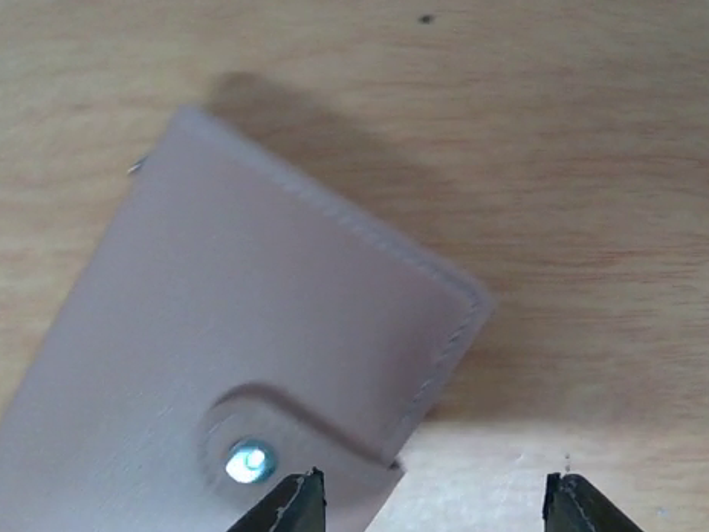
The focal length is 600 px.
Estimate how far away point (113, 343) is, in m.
0.121
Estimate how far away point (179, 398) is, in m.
0.120
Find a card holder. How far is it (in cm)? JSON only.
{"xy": [237, 376], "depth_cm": 12.0}
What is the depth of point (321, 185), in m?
0.136
